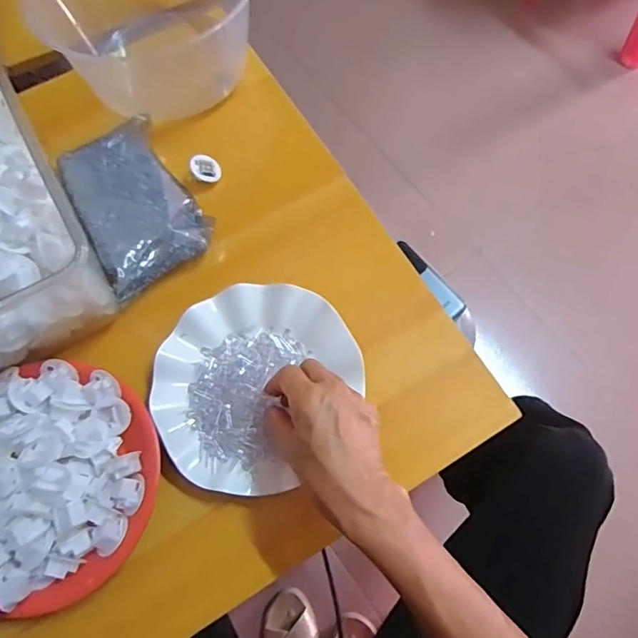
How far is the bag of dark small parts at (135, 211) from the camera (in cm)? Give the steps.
Edge pixels: (96, 137), (169, 273)
True size ~ 15.6 cm
Apparent size = sqrt((169 - 96)**2 + (273 - 137)**2) = 154 px
Focal length ~ 490 px
Depth = focal length * true size / apparent size = 490 * 15.6 / 154 = 49.6 cm
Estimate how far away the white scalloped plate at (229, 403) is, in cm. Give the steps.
Edge pixels: (149, 387), (366, 387)
True size ~ 19.2 cm
Apparent size = 366 - 149 = 217 px
Depth = focal length * true size / apparent size = 490 * 19.2 / 217 = 43.4 cm
